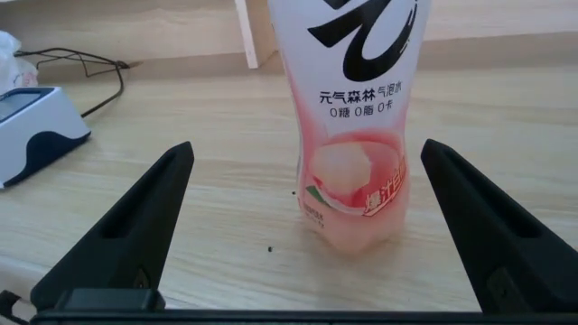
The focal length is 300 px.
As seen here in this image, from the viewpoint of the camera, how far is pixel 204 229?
0.21 meters

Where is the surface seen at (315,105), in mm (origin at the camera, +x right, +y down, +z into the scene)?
(11, -25, 128)

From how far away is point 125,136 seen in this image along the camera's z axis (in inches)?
14.24

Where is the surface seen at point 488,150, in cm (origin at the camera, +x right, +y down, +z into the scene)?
(16.0, -1.1, 23.8)

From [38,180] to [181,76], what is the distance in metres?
0.29

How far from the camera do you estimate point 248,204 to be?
224 mm

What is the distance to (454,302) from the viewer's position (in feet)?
0.47

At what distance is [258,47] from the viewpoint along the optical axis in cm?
50.3

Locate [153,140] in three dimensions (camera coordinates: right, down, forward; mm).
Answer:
(-156, -27, 338)

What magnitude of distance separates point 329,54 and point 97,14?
0.76 meters

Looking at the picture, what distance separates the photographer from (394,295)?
151 mm

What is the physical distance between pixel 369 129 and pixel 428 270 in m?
0.09

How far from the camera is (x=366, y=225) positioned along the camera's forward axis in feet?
0.54

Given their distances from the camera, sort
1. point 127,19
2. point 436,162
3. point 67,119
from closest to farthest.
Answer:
point 436,162 < point 67,119 < point 127,19

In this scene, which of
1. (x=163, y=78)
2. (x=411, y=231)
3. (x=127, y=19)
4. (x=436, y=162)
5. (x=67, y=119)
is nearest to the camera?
(x=436, y=162)

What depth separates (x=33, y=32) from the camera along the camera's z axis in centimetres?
74.3

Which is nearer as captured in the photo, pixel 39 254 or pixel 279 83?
pixel 39 254

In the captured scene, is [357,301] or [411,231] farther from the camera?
[411,231]

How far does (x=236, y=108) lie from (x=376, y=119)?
0.27 meters

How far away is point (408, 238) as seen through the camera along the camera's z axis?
0.18 meters

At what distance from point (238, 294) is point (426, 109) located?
0.25 m

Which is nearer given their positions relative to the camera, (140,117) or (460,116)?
(460,116)
